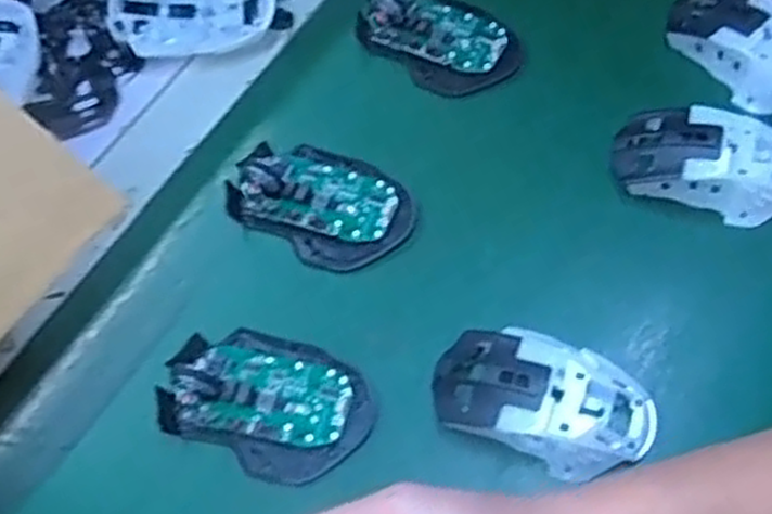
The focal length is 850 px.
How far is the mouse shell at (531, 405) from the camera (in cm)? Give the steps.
Edges: (441, 355), (651, 450)
Physical size ≈ 12.3 cm
Size in pixels = √((651 - 441)² + (450 - 355)²) = 230 px
Distance from the camera = focal length · physical size / size in pixels = 850 · 12.3 / 230 = 45.5 cm
